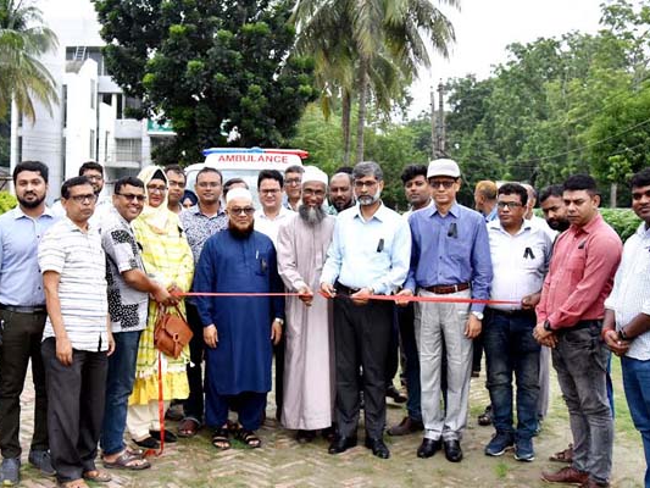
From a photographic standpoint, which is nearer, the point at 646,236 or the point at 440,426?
the point at 646,236

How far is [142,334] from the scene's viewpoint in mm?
5344

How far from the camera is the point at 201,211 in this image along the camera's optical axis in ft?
20.4

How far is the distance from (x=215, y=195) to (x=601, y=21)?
4203 cm

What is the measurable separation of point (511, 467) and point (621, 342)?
1.56 meters

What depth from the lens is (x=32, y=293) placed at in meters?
4.60

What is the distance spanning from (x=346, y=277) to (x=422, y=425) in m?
1.62

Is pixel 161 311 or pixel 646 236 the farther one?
pixel 161 311

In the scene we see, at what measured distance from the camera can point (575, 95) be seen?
134ft

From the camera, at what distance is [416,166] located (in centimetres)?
606

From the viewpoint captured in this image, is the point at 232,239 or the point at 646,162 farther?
the point at 646,162

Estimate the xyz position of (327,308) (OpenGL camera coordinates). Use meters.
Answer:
(0.02, -0.51, -5.73)

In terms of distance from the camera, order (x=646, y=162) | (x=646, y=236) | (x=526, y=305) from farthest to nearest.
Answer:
(x=646, y=162), (x=526, y=305), (x=646, y=236)

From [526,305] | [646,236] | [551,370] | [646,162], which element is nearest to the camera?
[646,236]

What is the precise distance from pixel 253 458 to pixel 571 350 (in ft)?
8.05

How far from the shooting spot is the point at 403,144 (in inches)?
1476

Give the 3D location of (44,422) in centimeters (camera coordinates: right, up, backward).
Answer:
(-193, -123, -494)

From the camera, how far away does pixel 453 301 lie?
529 cm

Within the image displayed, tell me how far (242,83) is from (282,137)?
6.06ft

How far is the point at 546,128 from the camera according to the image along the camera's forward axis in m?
45.5

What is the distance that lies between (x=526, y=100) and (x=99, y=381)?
51.5 meters

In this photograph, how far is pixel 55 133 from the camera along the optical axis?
118 ft

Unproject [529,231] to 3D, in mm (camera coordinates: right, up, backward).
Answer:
(1556, 97, -5452)
